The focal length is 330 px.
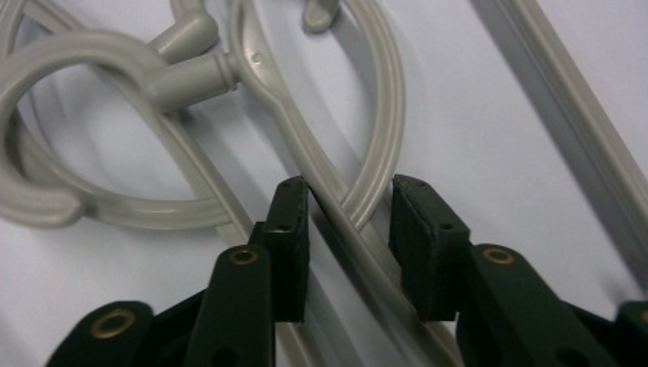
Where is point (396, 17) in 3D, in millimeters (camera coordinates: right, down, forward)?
(28, -64, 128)

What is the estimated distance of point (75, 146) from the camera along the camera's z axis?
0.118 metres

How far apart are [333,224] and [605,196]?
92 millimetres

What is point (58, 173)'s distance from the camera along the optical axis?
0.108 metres

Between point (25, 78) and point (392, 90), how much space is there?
4.66 inches

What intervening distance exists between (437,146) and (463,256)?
56mm

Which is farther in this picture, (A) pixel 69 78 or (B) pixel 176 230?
(A) pixel 69 78

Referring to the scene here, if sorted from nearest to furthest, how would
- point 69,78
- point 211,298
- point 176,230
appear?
1. point 211,298
2. point 176,230
3. point 69,78

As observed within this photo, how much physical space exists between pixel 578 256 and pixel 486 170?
1.54 inches

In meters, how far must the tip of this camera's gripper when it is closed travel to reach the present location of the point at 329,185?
0.016

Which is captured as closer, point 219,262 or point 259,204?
point 219,262

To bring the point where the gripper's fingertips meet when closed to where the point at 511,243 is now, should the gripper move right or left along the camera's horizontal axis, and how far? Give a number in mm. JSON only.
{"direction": "right", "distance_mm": 52}

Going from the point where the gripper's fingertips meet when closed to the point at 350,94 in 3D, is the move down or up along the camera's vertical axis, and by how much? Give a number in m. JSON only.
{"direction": "up", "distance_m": 0.039}

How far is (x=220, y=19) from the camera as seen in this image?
12.9 centimetres

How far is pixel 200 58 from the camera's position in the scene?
101 mm

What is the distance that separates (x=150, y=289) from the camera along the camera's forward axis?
0.349 feet

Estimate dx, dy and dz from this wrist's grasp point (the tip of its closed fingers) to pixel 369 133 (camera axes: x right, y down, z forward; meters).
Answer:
(0.007, -0.024, 0.005)

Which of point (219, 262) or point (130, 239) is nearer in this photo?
point (219, 262)

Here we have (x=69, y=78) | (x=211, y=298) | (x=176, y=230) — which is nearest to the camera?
(x=211, y=298)

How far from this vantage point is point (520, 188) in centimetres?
11.2

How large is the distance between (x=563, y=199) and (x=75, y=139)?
0.561 ft

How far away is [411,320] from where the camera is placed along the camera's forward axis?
0.272 ft

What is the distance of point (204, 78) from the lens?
101 millimetres

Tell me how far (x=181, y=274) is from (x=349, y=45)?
101mm

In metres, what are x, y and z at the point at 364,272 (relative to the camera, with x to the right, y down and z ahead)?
(0.013, 0.028, 0.103)

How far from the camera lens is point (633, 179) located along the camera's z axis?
106 mm

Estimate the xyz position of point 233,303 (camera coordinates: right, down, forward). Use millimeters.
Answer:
(-15, 20, 55)
